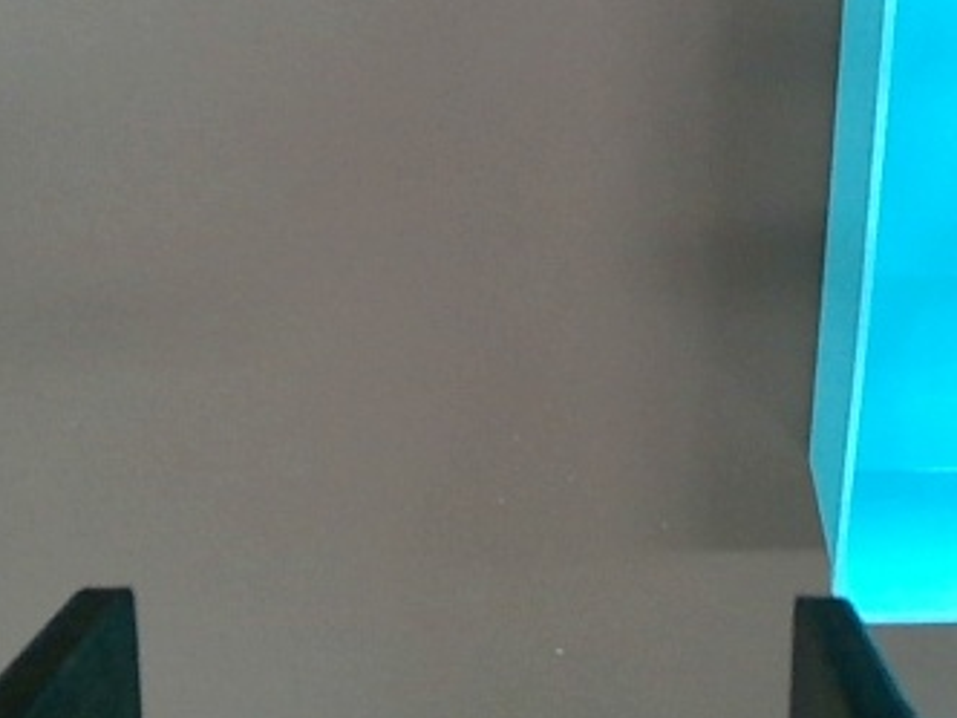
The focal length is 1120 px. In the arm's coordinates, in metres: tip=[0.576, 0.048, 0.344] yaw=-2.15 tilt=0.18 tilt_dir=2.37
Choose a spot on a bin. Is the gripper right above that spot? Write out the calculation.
Bin: at (854, 237)
Where the gripper would land: (543, 122)
Error right in the picture: about 0.119 m
Error up in the picture: about -0.027 m
Picture right, in the arm's axes = (cos(yaw), sin(yaw)) = (cos(-2.15), sin(-2.15)) = (-0.547, -0.837)
Picture up, in the arm's axes = (-sin(yaw), cos(yaw)) = (0.837, -0.547)
Move = error right * picture right + error up * picture up = 0.119 * (-0.547, -0.837) + (-0.027) * (0.837, -0.547) = (-0.088, -0.085) m
New position = tip + move = (0.576, 0.048) + (-0.088, -0.085) = (0.488, -0.037) m
Distance to move = sqrt((-0.088)^2 + (-0.085)^2) = 0.122 m
Lined up (within 0.02 m)? 0.122 >= 0.02, so no
